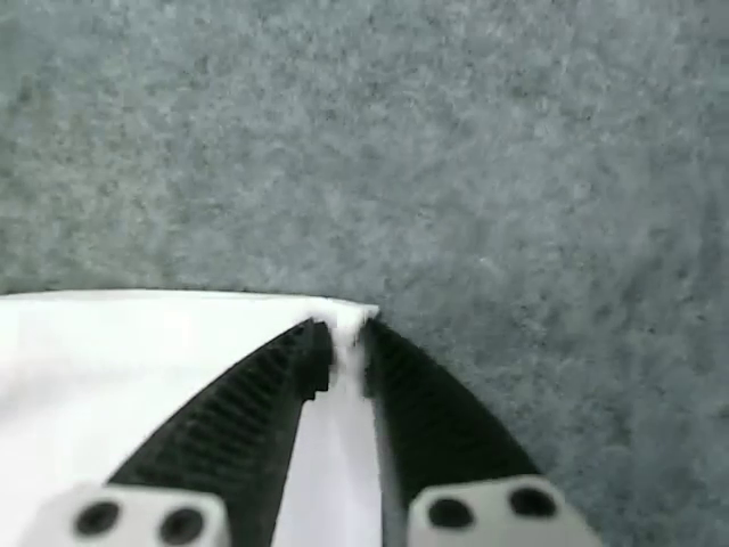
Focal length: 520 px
### Measure the straight-line distance from the spot at (40,19) to the spot at (704,91).
1. 33.5 centimetres 2. 15.3 centimetres
2. 15.3 centimetres

### How much is the distance from the spot at (605,49) to the spot at (650,366)?
1. 7.2 centimetres 2. 4.9 centimetres
1. 7.2 centimetres

### Tell me the distance from the camera to the spot at (704,91).
1. 6.6 centimetres 2. 11.2 centimetres
2. 11.2 centimetres

